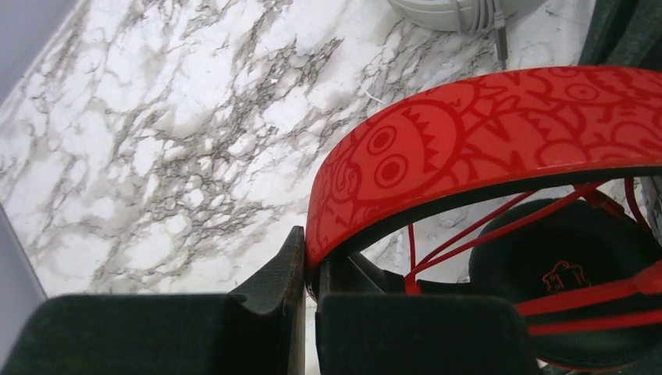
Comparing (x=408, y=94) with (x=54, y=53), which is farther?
(x=54, y=53)

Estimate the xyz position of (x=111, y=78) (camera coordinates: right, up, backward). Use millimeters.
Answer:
(-314, 159, -470)

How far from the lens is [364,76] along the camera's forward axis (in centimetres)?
36.4

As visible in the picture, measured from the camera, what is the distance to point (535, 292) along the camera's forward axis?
0.17m

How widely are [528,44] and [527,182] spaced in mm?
317

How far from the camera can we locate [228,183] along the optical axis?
40.8cm

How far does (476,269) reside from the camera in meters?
0.19

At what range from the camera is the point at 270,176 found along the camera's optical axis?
1.287 feet

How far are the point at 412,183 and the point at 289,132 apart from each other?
322 mm

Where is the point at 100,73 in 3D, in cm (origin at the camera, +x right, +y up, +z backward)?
(-33.5, 16.8, -47.7)

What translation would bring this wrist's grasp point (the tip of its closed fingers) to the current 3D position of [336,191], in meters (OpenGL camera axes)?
(0.008, 0.019, 0.048)

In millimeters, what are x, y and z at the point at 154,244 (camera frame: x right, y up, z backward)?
(-235, -70, -438)

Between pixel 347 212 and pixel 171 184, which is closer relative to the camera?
pixel 347 212

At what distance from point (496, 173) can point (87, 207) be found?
21.95 inches

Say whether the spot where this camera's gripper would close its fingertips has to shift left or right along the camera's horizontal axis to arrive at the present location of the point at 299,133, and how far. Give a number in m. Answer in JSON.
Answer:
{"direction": "left", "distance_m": 0.032}

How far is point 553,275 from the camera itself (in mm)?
168

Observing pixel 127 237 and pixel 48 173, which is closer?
pixel 127 237

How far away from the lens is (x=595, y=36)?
0.355ft

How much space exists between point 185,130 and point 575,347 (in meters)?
0.43

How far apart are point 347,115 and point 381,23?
104mm

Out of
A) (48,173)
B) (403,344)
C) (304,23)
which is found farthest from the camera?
(48,173)

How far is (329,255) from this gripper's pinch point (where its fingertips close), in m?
0.05

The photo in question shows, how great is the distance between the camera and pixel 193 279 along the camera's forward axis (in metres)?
0.42

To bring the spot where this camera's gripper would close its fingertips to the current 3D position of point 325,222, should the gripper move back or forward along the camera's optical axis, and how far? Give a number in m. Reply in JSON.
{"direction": "back", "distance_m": 0.048}

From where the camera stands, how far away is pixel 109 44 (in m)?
0.47

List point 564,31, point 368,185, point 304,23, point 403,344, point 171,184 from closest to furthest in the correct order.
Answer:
point 403,344 → point 368,185 → point 564,31 → point 304,23 → point 171,184

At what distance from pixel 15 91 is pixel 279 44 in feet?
1.51
